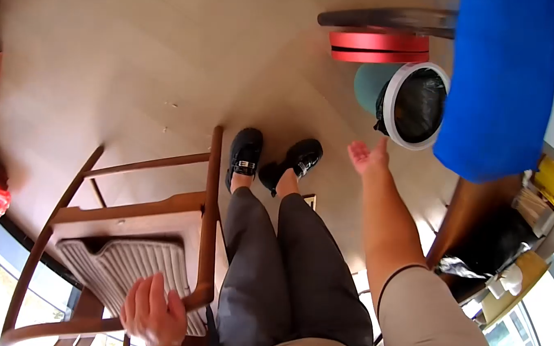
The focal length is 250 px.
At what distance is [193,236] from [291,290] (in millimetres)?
274

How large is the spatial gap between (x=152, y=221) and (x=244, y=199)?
1.156 feet

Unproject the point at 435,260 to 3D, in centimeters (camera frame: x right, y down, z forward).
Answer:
(23.7, 12.4, 30.2)

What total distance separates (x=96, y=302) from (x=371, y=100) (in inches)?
48.87

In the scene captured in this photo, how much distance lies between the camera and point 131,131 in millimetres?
823

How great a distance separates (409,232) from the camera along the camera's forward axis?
33.0 centimetres

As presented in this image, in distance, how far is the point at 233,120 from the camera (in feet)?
3.10

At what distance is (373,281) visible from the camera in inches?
12.13

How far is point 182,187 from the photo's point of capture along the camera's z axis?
1.03 metres

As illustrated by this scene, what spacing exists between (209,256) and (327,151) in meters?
0.86

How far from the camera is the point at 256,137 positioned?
36.16 inches

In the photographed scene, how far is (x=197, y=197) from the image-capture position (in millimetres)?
536

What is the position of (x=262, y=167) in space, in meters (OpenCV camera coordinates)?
(-0.063, -0.025, 1.078)

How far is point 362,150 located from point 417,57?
333mm

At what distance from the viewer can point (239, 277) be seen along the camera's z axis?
529 mm

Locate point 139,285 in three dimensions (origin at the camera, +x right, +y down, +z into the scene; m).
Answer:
(-0.195, 0.157, 0.293)

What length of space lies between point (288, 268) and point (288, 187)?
35.8cm

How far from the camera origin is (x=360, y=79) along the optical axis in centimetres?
88.5
